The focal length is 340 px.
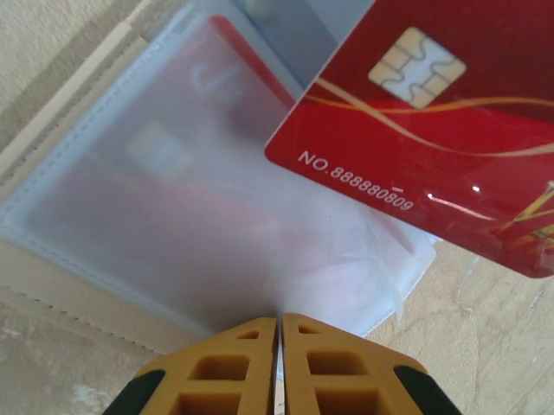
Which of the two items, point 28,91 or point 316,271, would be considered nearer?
point 28,91

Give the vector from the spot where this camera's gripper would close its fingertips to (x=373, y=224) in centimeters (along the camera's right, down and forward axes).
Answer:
(2.9, -2.9, 0.6)

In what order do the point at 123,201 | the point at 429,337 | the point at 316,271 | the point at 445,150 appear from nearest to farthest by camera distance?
the point at 445,150, the point at 123,201, the point at 316,271, the point at 429,337

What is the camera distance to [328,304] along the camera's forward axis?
0.104 metres

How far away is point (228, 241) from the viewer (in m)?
0.088

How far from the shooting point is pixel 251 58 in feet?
0.257

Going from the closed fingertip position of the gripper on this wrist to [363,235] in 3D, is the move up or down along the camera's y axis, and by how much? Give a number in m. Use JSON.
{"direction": "up", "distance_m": 0.025}

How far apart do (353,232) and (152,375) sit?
0.063 metres

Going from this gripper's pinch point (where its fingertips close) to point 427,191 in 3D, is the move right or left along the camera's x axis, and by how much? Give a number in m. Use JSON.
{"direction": "right", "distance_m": 0.029}

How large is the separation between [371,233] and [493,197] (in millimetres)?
40

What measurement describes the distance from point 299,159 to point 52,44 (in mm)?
54

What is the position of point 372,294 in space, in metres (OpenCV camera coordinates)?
(0.032, 0.029, 0.109)

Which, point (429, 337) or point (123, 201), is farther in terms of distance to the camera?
point (429, 337)

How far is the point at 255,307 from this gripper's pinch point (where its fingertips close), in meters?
0.008

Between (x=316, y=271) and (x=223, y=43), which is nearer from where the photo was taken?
(x=223, y=43)

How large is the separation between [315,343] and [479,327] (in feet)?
0.330

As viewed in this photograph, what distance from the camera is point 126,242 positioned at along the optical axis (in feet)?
0.268

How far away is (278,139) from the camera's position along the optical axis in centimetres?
6.0

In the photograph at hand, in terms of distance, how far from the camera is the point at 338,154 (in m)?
0.061

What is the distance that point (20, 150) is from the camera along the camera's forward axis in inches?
2.73

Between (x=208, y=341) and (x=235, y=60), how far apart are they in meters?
0.064

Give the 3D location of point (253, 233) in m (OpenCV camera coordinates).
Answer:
(-0.005, 0.007, 0.089)

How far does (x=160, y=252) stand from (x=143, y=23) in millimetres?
52

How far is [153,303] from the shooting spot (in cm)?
8.8

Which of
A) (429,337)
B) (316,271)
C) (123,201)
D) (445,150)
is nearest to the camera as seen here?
(445,150)

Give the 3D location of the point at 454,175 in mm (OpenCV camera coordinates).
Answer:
(33, -5, 62)

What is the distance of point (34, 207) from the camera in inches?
2.89
